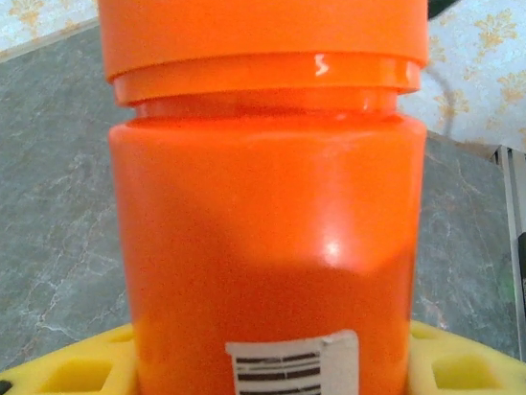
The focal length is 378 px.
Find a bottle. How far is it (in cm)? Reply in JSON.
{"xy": [268, 235], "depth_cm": 4.8}
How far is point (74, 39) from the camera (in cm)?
59.3
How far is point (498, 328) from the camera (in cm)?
36.7
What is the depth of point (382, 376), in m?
0.058
